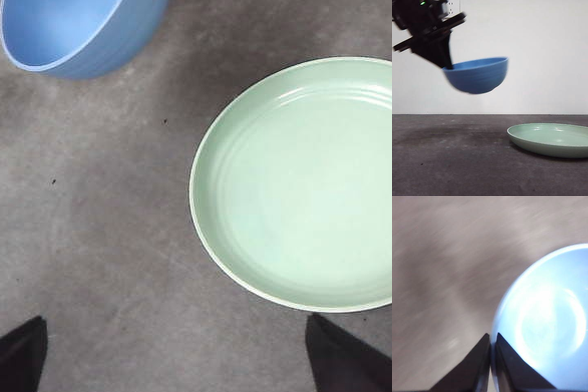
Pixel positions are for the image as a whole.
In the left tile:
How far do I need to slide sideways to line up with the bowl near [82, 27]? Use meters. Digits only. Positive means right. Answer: -0.087
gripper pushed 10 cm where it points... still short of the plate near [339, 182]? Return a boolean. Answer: true
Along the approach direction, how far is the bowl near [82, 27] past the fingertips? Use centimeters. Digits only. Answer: 35.6
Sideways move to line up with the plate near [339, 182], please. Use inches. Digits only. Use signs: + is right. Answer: 4.7
